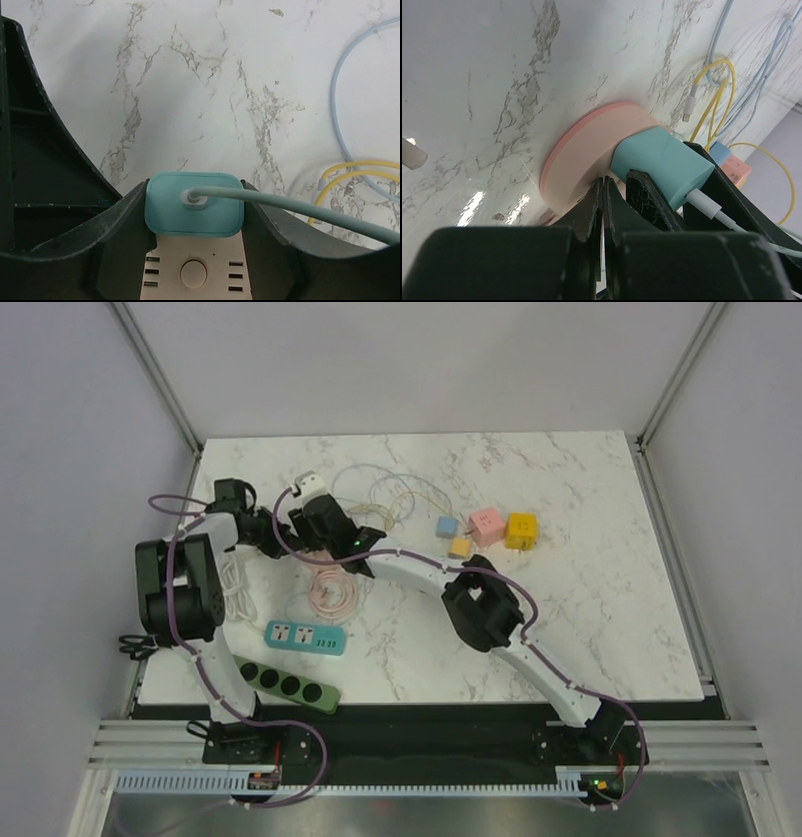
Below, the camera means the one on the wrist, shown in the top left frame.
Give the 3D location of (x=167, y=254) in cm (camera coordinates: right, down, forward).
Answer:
(-1.8, 5.7, 16.2)

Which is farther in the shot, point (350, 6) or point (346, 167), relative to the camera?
point (350, 6)

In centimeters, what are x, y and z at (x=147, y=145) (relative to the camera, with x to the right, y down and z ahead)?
(-3.7, -0.3, 20.9)

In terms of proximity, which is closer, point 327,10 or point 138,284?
point 138,284

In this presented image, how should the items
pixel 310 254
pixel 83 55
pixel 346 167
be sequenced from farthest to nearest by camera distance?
pixel 83 55
pixel 346 167
pixel 310 254

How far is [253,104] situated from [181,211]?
0.382ft

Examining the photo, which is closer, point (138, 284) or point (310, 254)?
point (310, 254)

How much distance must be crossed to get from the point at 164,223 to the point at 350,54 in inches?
7.60

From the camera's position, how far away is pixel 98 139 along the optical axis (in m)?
0.211

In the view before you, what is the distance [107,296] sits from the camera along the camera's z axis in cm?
7.7

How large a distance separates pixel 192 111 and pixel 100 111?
0.223ft

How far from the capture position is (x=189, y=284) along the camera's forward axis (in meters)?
0.158

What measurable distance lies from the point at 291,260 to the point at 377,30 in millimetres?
232

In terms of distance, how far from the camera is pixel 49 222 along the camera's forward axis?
115 millimetres

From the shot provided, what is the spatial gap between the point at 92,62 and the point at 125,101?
0.043 m

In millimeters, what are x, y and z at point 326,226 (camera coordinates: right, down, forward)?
(82, 49, 192)

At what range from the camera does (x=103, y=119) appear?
0.215 m

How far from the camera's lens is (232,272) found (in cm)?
15.9

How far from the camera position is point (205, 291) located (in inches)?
6.18

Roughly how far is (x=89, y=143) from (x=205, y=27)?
0.127m

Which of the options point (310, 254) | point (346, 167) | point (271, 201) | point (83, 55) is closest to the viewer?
point (310, 254)

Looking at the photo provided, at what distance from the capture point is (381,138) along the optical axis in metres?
0.206

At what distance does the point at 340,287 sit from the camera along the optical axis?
4.9 cm
